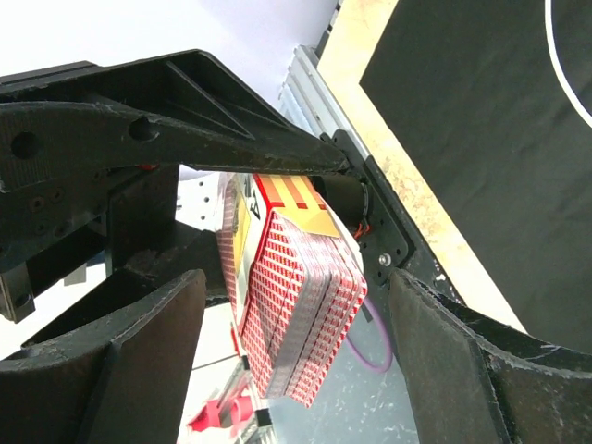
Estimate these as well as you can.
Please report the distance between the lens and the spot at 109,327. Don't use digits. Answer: Eighty-eight millimetres.
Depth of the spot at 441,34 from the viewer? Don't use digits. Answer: Three hundred seventy-two millimetres.
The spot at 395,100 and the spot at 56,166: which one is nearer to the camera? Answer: The spot at 56,166.
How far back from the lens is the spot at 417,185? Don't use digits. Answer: Four hundred two millimetres.
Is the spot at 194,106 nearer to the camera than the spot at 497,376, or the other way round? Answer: The spot at 497,376.
